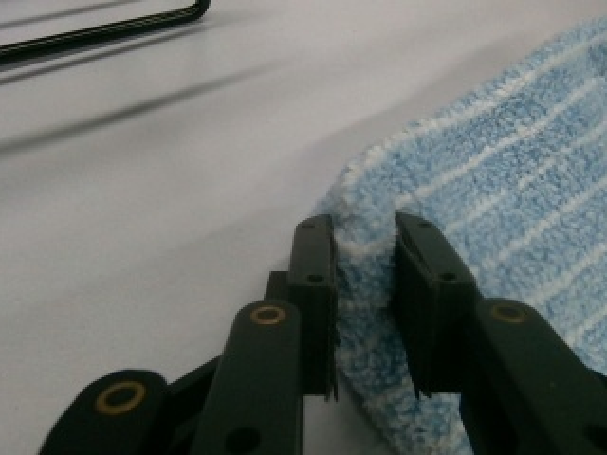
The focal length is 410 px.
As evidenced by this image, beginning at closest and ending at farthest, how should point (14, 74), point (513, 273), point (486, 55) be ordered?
point (513, 273) < point (14, 74) < point (486, 55)

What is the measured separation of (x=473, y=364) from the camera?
0.062 meters

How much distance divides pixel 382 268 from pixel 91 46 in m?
0.109

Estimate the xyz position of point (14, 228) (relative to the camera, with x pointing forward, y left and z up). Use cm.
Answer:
(10.2, 7.0, 0.0)

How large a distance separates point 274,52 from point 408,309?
0.335ft

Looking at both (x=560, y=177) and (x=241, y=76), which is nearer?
(x=560, y=177)

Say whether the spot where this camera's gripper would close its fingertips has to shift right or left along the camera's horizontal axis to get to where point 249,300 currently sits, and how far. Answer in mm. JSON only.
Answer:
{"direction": "left", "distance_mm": 28}

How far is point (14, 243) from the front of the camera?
0.329 feet

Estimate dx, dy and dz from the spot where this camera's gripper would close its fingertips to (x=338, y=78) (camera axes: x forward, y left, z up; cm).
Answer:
(2.9, 0.2, 5.9)

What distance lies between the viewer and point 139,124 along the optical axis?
11.9 centimetres

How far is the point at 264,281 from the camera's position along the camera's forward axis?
0.110 meters

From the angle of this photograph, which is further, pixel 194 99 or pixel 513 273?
pixel 194 99

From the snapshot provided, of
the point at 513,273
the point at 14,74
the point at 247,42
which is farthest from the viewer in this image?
the point at 247,42

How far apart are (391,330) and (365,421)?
2.0cm

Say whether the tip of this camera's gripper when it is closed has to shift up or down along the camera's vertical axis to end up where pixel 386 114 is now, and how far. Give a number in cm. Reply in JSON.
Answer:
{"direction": "up", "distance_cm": 4.6}

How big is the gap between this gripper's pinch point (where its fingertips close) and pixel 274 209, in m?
0.026

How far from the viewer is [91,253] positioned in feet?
0.339

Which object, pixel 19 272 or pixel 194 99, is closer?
pixel 19 272

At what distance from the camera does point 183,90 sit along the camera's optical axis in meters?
0.126

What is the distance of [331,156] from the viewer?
0.424 feet

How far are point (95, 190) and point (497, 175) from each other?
105mm

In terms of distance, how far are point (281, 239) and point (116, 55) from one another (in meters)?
0.075

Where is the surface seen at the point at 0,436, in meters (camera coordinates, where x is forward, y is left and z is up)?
(0.086, 0.062, -0.043)

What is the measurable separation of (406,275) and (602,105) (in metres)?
0.097

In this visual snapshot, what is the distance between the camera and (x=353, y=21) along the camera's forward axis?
0.154 m

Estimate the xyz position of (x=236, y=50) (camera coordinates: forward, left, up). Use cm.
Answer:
(13.7, 2.2, 5.9)

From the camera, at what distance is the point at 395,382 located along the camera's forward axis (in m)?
0.083
